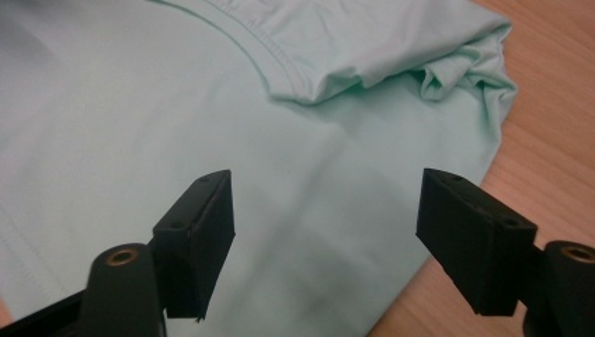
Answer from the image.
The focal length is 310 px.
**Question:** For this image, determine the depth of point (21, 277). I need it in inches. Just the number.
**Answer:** 5.1

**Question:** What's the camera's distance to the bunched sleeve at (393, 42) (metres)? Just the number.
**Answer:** 0.188

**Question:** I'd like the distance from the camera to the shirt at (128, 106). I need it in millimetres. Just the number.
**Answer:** 168

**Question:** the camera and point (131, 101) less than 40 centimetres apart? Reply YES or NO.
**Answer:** YES

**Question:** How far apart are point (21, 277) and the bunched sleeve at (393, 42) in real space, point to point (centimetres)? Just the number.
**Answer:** 22.4

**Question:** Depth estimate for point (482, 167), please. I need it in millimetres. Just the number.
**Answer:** 156

